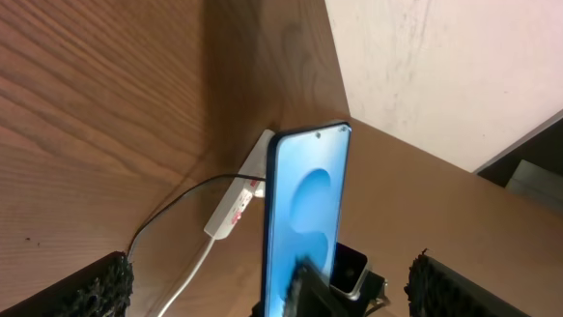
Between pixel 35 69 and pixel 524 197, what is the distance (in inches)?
36.55

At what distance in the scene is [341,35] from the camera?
0.56 metres

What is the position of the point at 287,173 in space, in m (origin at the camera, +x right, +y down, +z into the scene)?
(0.003, 0.009, 0.186)

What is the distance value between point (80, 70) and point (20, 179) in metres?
0.10

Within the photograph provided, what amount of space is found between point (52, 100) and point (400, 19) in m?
0.43

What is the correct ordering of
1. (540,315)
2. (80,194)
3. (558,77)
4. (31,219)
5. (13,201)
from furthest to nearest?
(540,315) → (558,77) → (80,194) → (31,219) → (13,201)

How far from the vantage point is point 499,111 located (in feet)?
1.66

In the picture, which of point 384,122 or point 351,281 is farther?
point 384,122

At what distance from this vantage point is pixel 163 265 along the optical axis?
1.578 ft

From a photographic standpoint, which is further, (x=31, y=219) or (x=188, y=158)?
(x=188, y=158)

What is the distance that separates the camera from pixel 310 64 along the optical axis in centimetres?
56.3

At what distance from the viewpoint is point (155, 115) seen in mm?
320

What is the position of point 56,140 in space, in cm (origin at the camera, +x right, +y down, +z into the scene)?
(-18.1, -1.4, 24.6)

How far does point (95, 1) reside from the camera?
220 millimetres

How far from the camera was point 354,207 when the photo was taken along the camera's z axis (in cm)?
86.8

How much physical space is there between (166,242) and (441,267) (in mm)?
439

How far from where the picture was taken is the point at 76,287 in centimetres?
6.9

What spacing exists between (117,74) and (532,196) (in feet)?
2.91

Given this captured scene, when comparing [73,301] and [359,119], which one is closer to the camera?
[73,301]

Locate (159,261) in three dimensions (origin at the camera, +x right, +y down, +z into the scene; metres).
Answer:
(-0.184, 0.156, 0.468)

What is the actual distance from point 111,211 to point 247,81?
0.761 ft

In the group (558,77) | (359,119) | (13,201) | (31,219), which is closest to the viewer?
(13,201)

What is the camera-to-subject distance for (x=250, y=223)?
2.325 ft
